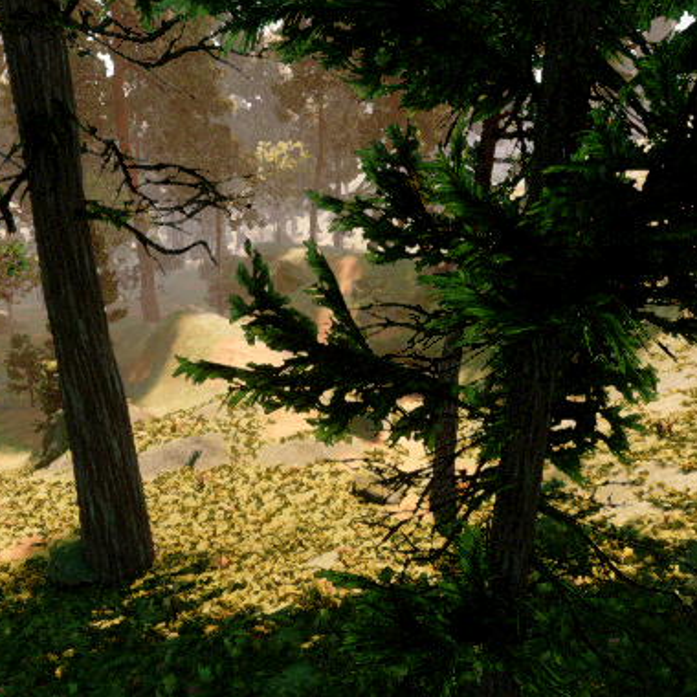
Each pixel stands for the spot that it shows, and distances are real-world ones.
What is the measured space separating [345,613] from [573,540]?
18.9 ft

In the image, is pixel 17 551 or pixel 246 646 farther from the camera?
pixel 17 551

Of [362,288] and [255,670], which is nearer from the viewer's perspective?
[255,670]

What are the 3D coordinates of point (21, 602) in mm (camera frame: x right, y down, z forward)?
(-9269, 7206, 15574)

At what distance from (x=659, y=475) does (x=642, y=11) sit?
540 inches

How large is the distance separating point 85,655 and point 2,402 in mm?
42357

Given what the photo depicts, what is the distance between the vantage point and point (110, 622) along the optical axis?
44.8 ft

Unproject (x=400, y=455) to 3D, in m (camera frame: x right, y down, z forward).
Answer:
(2.03, 4.35, 23.02)

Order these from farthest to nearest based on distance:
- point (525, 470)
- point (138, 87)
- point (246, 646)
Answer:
point (138, 87)
point (246, 646)
point (525, 470)

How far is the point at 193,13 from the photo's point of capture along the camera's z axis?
4.55m

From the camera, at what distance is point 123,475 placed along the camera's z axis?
16.2 m

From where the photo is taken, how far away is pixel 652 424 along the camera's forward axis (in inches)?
704

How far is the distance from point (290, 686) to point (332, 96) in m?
83.2

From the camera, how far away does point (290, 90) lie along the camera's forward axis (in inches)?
2573

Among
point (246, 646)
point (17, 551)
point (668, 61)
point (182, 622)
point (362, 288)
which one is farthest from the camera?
point (362, 288)

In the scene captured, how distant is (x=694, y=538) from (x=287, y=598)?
8594 mm

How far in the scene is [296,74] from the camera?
208 ft

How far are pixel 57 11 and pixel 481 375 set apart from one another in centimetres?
3314

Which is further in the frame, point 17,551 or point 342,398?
point 17,551

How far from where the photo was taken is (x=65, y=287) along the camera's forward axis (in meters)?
14.8

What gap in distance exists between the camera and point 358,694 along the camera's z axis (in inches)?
317

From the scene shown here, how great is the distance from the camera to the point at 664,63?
2.03 m

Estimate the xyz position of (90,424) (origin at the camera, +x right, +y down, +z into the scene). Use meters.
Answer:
(-7.01, 2.12, 15.52)
